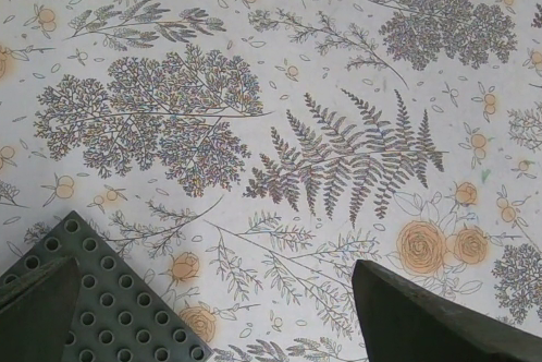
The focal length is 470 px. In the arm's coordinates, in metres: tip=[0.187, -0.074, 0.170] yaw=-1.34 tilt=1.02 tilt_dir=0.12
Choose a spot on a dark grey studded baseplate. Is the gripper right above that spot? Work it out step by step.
Dark grey studded baseplate: at (133, 353)
Where the gripper would land: (174, 272)
Gap right in the picture ≈ -0.024 m
Gap up in the picture ≈ -0.051 m
Picture right, in the arm's axes = (cos(yaw), sin(yaw)) = (cos(-1.34), sin(-1.34)) = (0.229, -0.973)
Picture up, in the arm's axes = (-sin(yaw), cos(yaw)) = (0.973, 0.229)
Move = gap right × picture right + gap up × picture up = -0.024 × (0.229, -0.973) + (-0.051) × (0.973, 0.229) = (-0.055, 0.012) m
Goal = tip + move = (0.187, -0.074) + (-0.055, 0.012) = (0.132, -0.062) m
Distance to move = √((-0.055)² + 0.012²) = 0.056 m
Lined up (within 0.02 m)? 0.056 ≥ 0.02, so no
